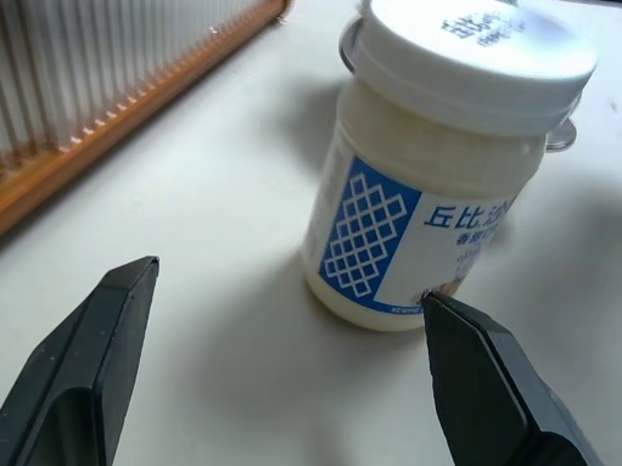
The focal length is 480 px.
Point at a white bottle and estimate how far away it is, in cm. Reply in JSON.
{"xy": [453, 100], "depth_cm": 11.0}
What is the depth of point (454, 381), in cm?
9.4
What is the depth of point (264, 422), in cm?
14.0
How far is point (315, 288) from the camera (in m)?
0.167
